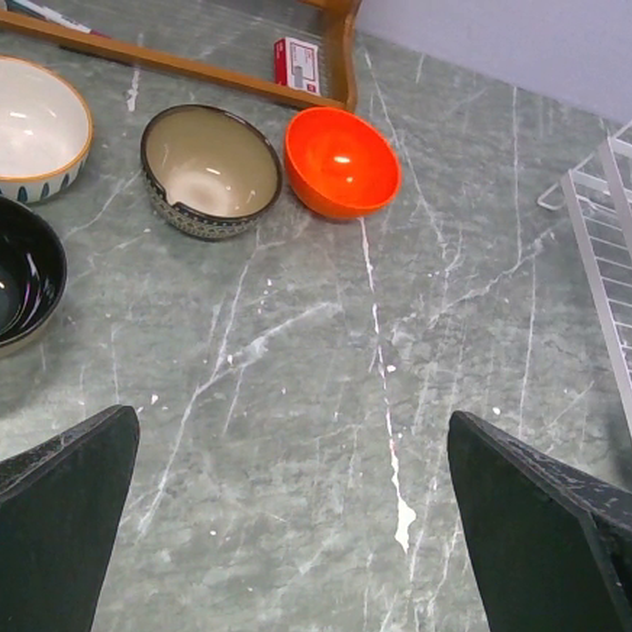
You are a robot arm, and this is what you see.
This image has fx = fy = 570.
- Which would need the larger protective sleeve, the small red box at (294, 57) or the tan bowl at (212, 170)?
- The tan bowl
- With only a small cloth at hand, which would be harder to cover completely, the tan bowl at (212, 170) or the small red box at (294, 57)?
- The tan bowl
